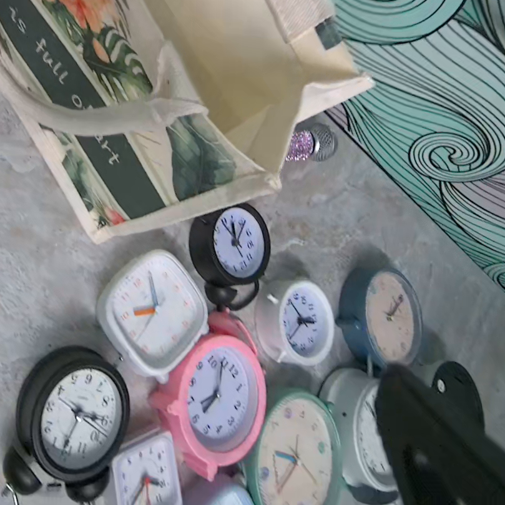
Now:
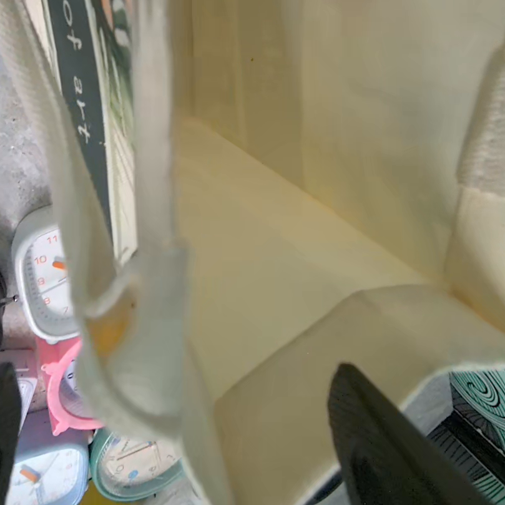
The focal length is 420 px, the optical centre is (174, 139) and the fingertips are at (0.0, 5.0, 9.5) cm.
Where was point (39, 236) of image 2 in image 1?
[114, 296]
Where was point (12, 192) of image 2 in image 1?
[80, 285]
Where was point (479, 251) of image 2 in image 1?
[313, 60]
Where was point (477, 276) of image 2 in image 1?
[321, 64]
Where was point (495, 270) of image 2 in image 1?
[323, 61]
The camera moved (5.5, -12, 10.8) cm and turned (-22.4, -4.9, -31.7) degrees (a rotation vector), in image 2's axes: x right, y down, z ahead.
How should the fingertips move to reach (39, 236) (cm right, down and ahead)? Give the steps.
Match in image 1: (114, 296)
Lens distortion: small
Corrected for the turn = (114, 296) rotated by (22.4, 4.9, 31.7) degrees = (125, 91)
Shift in y = 91 − 236 = -145 px
Pixels from centre = 91 − 139 = -48 px
Depth = (focal length × move down − pixels from centre × move ahead) / shift = (420 × (-12) − (-48) × 10.8) / (-145) = (-5040 − (-518.4)) / (-145) = -4521.6 / (-145) = 31.2 cm
Right of the camera ≈ -10.0 cm
Down from the camera ≈ 6.8 cm
Offset = (right, down, depth) − fingertips = (-10.0, 6.8, 31.2) − (0.0, 5.0, 9.5) = (-10.0, 1.8, 21.7) cm
Would the fingertips close on that exact spot? no
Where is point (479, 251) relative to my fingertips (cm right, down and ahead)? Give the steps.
Match in image 1: (313, 60)
Lens distortion: small
Corrected for the turn = (313, 60) rotated by (22.4, 4.9, 31.7) degrees = (446, -13)
Shift in y = -13 − 251 = -264 px
Pixels from centre = -13 − 139 = -152 px
Depth = (focal length × move down − pixels from centre × move ahead) / shift = (420 × (-12) − (-152) × 10.8) / (-264) = (-5040 − (-1641.6)) / (-264) = -3398.4 / (-264) = 12.9 cm
Right of the camera ≈ 9.4 cm
Down from the camera ≈ 3.2 cm
Offset = (right, down, depth) − fingertips = (9.4, 3.2, 12.9) − (0.0, 5.0, 9.5) = (9.4, -1.8, 3.4) cm
Would the fingertips close on that exact spot? no
